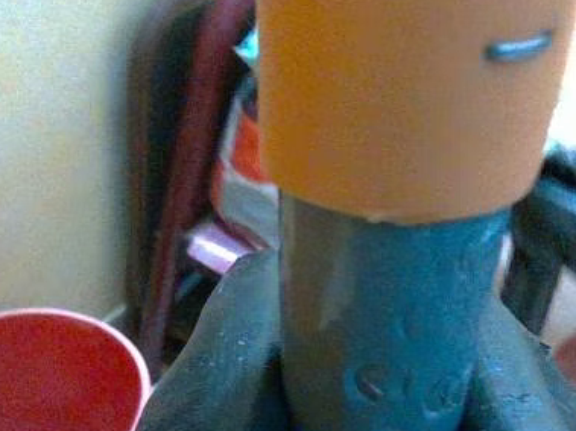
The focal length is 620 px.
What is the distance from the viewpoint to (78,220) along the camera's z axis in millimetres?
848

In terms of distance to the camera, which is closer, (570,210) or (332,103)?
(332,103)

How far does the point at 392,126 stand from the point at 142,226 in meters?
0.868

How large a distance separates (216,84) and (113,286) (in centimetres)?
40.6

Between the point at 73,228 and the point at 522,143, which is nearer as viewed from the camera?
the point at 522,143

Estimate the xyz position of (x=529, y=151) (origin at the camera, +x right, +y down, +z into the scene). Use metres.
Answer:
(0.021, -0.006, 0.054)

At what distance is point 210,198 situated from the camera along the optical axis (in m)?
0.886

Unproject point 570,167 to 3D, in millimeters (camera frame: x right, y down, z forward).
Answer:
(101, -17, 221)

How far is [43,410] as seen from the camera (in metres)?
0.799

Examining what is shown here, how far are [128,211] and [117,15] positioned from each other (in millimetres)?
287

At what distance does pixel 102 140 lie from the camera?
828 millimetres

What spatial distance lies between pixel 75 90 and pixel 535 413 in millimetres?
751

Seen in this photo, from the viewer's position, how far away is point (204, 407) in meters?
0.060

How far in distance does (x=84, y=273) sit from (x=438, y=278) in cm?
92.3

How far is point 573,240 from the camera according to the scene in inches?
8.64

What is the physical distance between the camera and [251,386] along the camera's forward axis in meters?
0.063

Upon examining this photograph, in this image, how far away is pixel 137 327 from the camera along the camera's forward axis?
1001 millimetres

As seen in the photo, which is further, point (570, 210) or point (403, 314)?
point (570, 210)

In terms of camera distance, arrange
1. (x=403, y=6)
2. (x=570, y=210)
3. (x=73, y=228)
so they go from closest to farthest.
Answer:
(x=403, y=6) → (x=570, y=210) → (x=73, y=228)

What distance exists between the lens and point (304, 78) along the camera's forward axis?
5.0cm

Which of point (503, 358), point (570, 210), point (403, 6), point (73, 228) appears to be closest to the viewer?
point (403, 6)

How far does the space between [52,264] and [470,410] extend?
0.841m

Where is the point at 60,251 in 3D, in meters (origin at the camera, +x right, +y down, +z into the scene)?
(-0.309, 0.049, 0.839)
